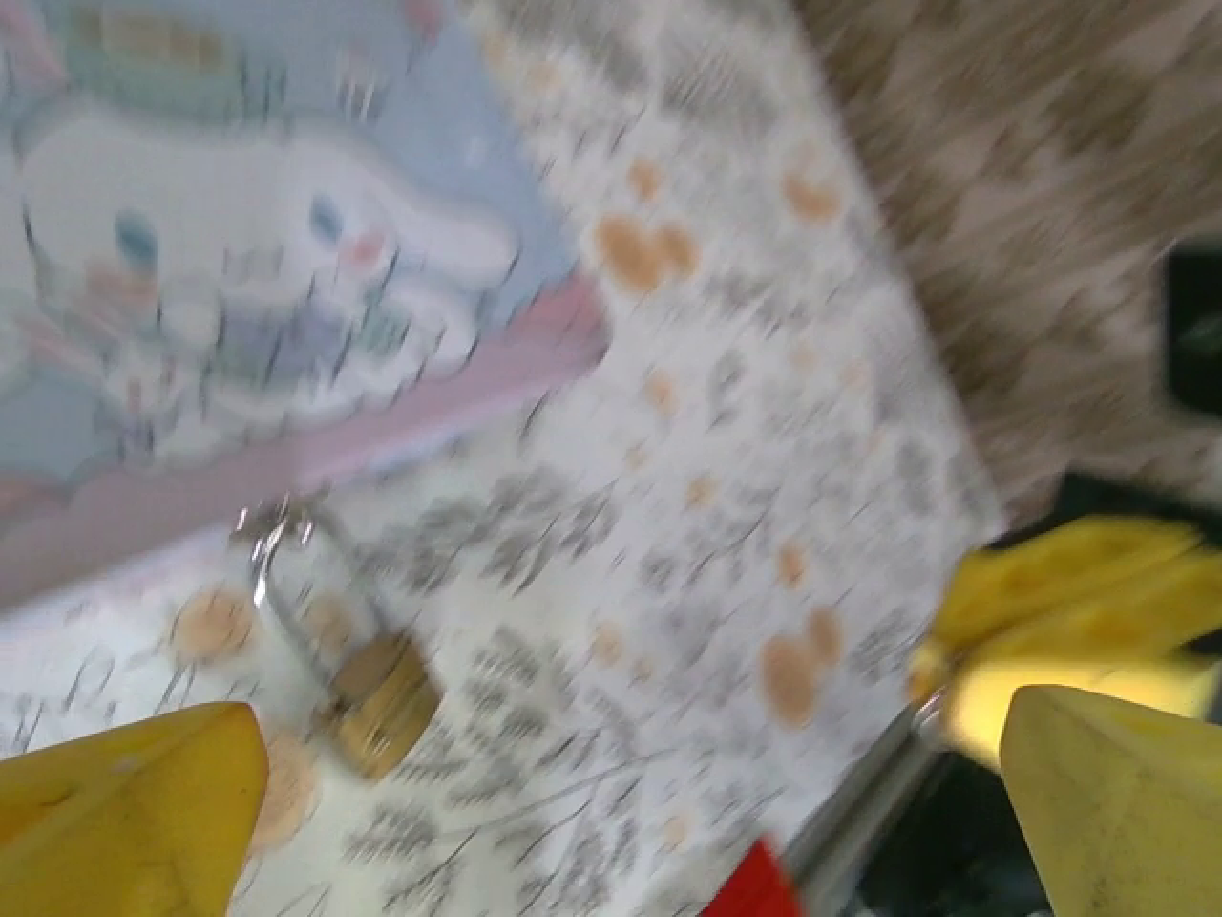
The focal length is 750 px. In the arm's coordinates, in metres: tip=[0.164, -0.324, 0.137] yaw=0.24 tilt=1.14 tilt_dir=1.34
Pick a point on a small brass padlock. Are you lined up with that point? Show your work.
Small brass padlock: pixel (384, 698)
Spot straight below the gripper: (261, 789)
Offset right in the image: about 0.017 m
Offset up in the image: about 0.020 m
Image right, in the arm's axes = (cos(yaw), sin(yaw)) = (cos(0.24), sin(0.24)) = (0.971, 0.238)
Image up, in the arm's axes = (-sin(yaw), cos(yaw)) = (-0.238, 0.971)
Move = offset right * image right + offset up * image up = 0.017 * (0.971, 0.238) + 0.020 * (-0.238, 0.971) = (0.012, 0.023) m
Target = tip + move = (0.164, -0.324) + (0.012, 0.023) = (0.176, -0.301) m
Length of the move = sqrt(0.012^2 + 0.023^2) = 0.026 m
Lined up (within 0.02 m)? 0.026 >= 0.02, so no
